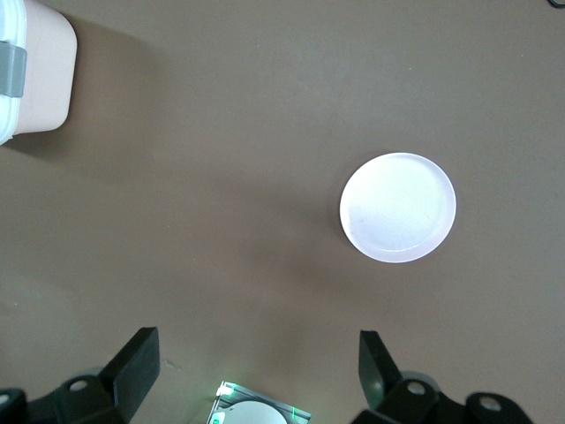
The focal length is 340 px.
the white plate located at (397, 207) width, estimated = 19 centimetres
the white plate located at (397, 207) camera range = 58 centimetres
